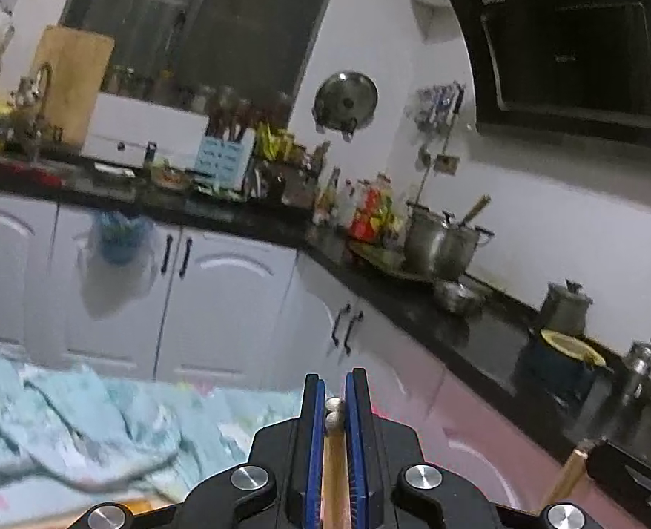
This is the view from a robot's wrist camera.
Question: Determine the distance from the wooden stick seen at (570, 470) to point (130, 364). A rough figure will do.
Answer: 1.6 meters.

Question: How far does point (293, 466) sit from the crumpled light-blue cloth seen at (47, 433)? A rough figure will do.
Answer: 0.5 meters.

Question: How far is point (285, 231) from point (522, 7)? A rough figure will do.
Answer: 1.1 meters.

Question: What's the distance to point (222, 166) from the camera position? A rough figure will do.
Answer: 1.9 meters.

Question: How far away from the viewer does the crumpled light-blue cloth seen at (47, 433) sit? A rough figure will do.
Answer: 0.5 meters.

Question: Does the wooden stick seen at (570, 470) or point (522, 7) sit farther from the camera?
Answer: Point (522, 7).

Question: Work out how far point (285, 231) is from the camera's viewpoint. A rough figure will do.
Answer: 1.6 meters.

